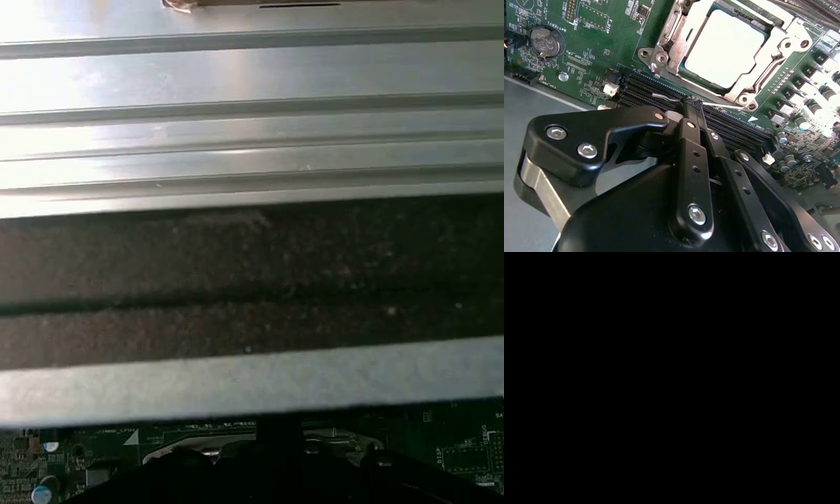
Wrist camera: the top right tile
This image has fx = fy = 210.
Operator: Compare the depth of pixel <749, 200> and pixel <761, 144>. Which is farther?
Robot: Pixel <761, 144>
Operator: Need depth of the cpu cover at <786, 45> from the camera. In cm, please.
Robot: ~13.8 cm
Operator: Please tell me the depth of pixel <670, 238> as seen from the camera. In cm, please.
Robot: ~6.2 cm
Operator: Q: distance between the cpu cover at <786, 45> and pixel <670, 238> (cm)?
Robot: ~13.7 cm
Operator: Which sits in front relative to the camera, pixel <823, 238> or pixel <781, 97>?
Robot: Pixel <823, 238>
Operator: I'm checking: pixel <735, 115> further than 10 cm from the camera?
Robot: Yes
